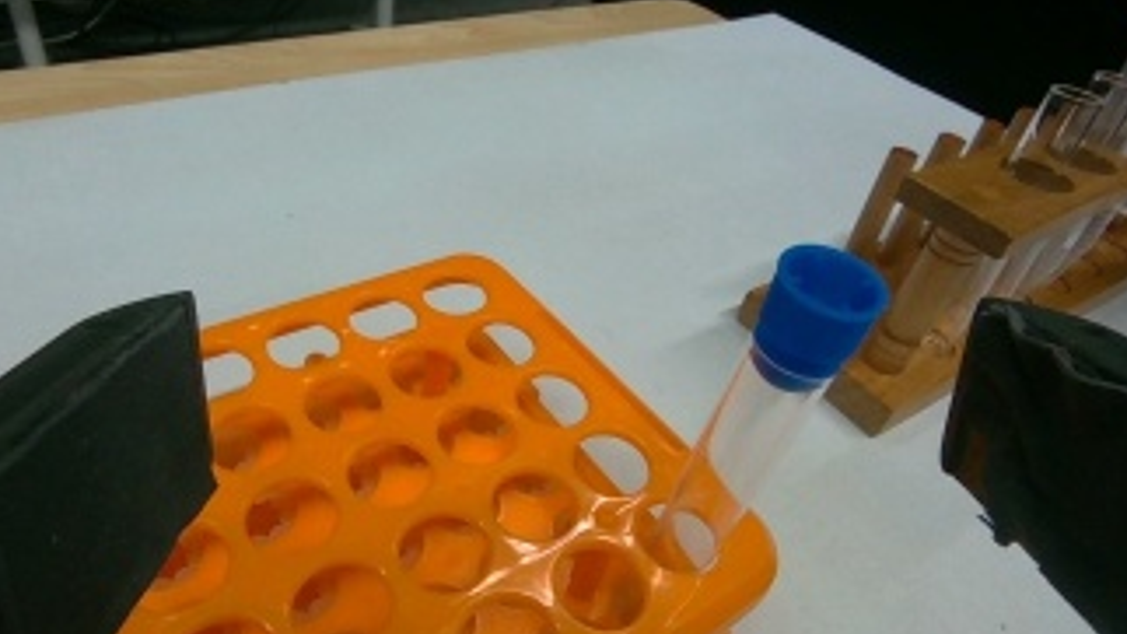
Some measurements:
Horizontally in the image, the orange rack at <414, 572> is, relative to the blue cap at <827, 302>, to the left.
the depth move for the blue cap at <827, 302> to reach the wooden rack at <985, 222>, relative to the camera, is farther
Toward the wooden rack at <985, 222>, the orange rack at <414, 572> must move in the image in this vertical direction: up.
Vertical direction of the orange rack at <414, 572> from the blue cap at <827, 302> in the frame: down
